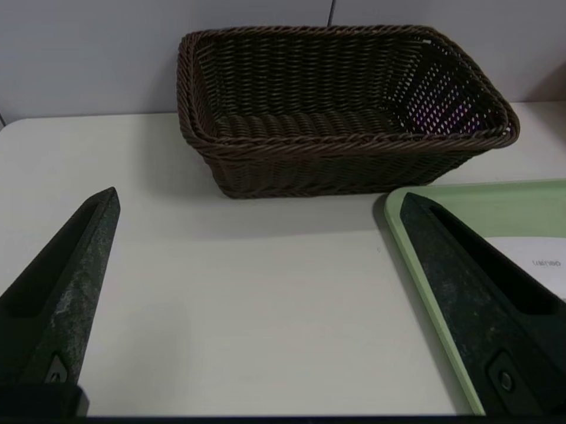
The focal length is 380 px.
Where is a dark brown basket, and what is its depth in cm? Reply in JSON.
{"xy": [336, 109], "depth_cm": 48.1}
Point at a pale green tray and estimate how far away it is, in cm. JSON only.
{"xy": [553, 208], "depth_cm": 39.0}
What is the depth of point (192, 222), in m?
0.377
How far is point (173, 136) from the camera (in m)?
0.467
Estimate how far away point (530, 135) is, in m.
0.477
